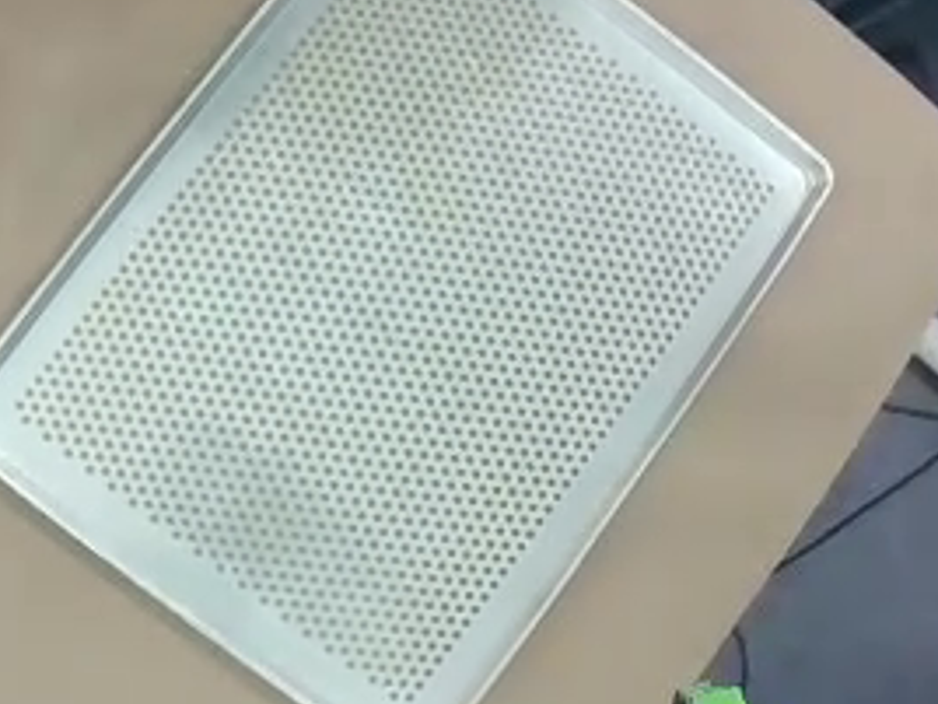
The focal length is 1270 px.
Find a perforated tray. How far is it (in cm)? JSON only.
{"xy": [400, 295], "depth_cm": 65.4}
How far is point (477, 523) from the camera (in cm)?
64.7
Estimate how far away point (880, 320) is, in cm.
66.8
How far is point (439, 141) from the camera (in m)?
0.661
